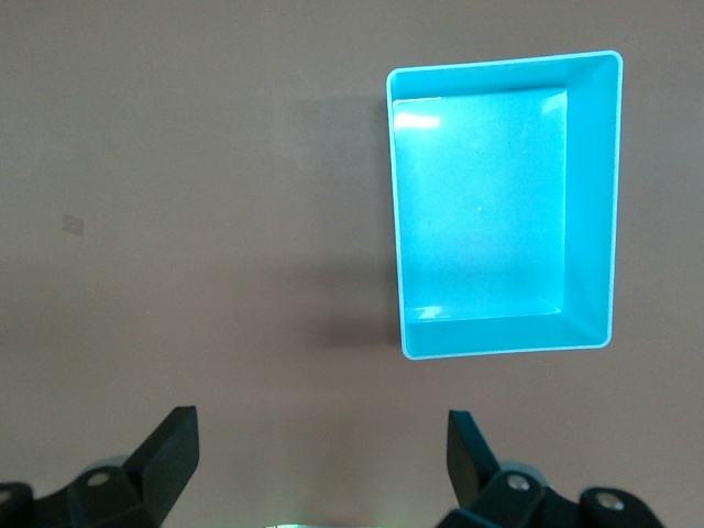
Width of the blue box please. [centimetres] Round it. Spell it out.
Twenty-six centimetres
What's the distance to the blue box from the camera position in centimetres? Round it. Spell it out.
Forty-nine centimetres
